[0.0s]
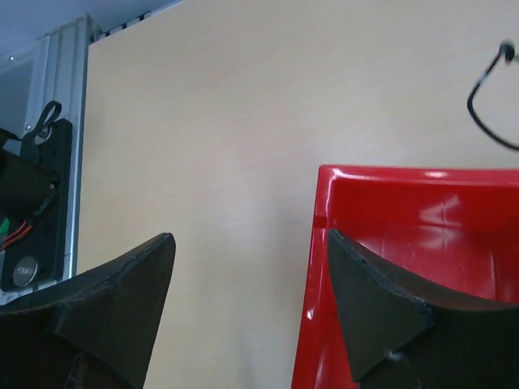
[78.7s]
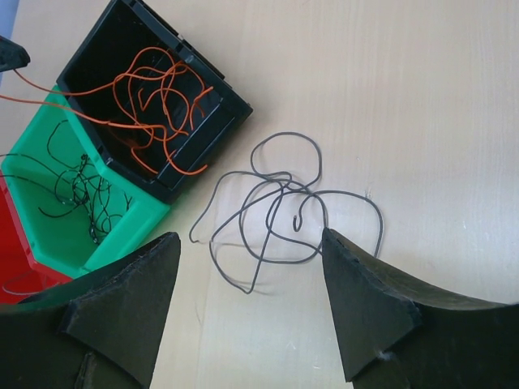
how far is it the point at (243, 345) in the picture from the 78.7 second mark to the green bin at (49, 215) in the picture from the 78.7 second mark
246 millimeters
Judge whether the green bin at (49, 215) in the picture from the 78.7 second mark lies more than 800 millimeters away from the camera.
nope
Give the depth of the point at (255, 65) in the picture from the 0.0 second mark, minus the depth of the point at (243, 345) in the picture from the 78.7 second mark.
57 millimeters
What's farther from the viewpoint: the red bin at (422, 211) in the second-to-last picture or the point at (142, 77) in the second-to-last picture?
the point at (142, 77) in the second-to-last picture
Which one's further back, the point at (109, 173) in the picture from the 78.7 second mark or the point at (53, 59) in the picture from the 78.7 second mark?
the point at (53, 59) in the picture from the 78.7 second mark
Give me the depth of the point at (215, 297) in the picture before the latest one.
257 millimeters
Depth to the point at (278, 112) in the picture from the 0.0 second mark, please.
301 millimeters
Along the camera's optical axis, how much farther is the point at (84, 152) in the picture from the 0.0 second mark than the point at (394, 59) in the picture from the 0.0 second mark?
87 millimeters
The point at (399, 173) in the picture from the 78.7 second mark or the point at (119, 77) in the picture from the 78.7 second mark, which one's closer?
the point at (399, 173) in the picture from the 78.7 second mark
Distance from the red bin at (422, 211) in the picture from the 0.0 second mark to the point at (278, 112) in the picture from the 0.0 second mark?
164 millimeters
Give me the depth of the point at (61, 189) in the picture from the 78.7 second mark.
379 millimeters
